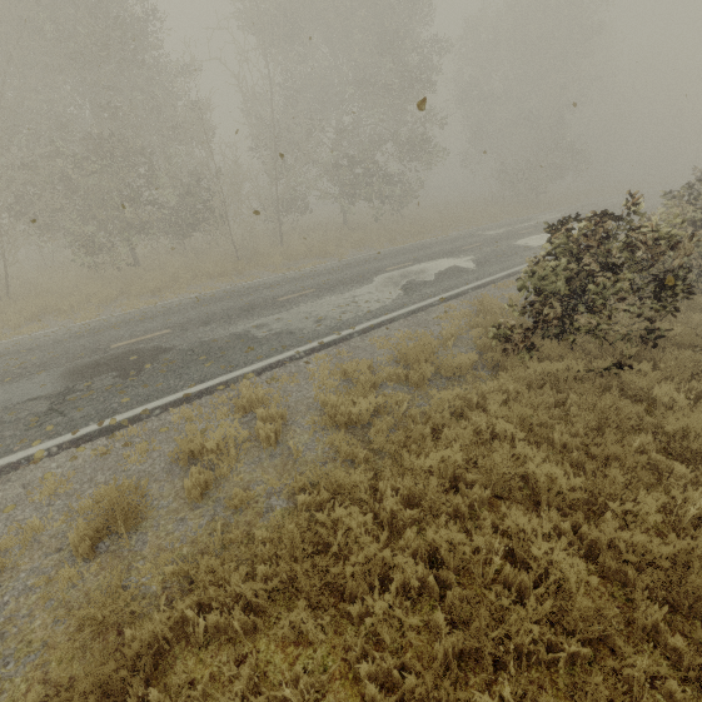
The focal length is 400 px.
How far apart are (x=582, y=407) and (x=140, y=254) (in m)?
24.5

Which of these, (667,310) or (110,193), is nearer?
(667,310)

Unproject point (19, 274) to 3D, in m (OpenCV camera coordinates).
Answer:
(-16.66, -3.81, 19.48)

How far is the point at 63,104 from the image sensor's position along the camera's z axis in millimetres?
16919

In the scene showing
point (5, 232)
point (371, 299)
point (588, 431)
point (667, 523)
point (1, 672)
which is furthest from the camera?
point (5, 232)

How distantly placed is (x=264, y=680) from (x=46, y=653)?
6.93 ft

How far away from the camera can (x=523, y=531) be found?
468 centimetres

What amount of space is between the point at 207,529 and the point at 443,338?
663cm

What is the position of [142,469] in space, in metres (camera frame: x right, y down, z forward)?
(-3.17, 1.80, 5.90)

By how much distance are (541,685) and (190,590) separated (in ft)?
11.3

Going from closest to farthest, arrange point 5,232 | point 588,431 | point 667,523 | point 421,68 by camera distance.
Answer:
point 667,523
point 588,431
point 5,232
point 421,68

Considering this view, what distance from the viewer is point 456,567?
4297mm

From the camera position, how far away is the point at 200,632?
144 inches

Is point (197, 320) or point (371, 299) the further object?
point (371, 299)

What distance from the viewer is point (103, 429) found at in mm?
6743

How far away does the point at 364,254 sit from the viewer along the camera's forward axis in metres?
19.7

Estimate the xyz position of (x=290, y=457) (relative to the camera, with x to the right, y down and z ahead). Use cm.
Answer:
(-92, 162, 601)

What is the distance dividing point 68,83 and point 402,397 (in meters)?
21.3

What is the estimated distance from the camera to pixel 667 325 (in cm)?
864

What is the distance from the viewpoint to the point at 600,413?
6.23 metres

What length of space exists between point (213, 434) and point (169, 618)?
2400mm

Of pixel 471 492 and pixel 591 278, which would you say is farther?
pixel 591 278

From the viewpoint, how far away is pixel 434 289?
43.1ft
